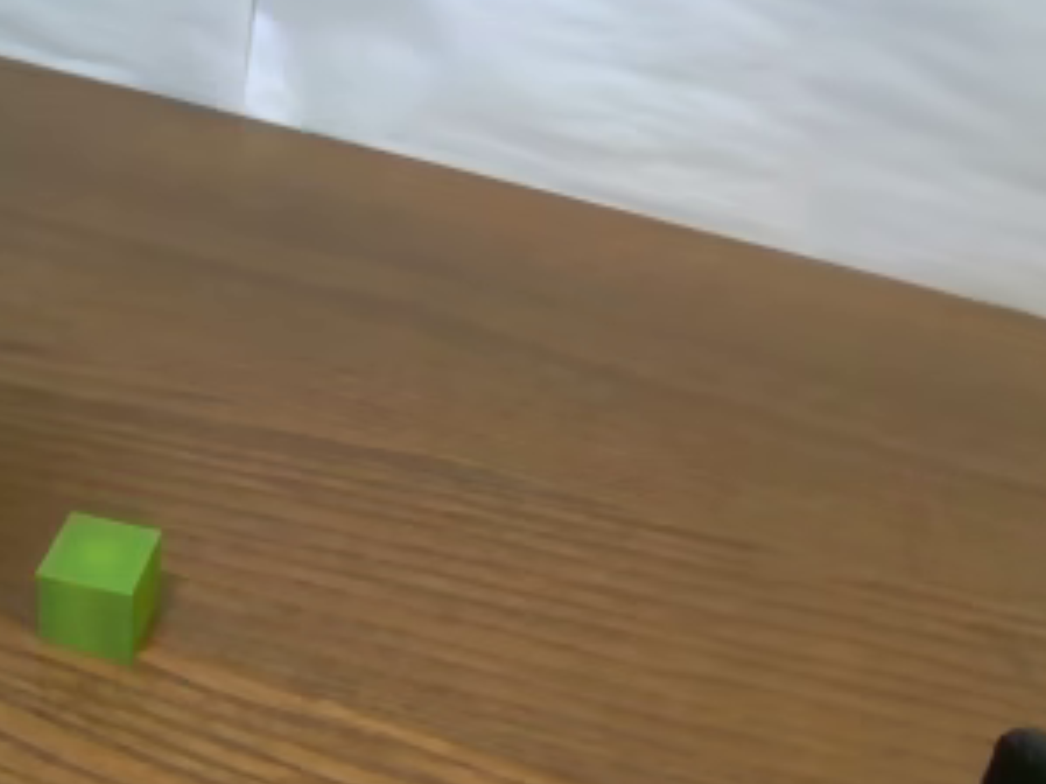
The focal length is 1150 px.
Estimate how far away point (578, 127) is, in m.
0.60
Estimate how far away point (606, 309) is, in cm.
52.2
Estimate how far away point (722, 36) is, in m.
0.56
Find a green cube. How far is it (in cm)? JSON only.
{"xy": [99, 582], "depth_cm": 30.5}
